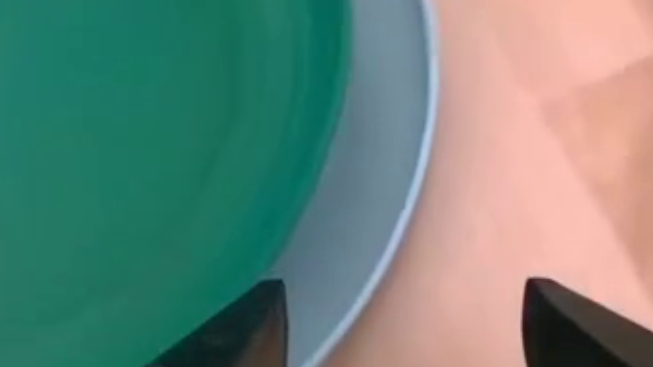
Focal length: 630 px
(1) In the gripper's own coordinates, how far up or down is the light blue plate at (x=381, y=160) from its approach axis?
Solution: Up: 0.3 in
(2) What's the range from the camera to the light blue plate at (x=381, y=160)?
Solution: Approx. 7.3 in
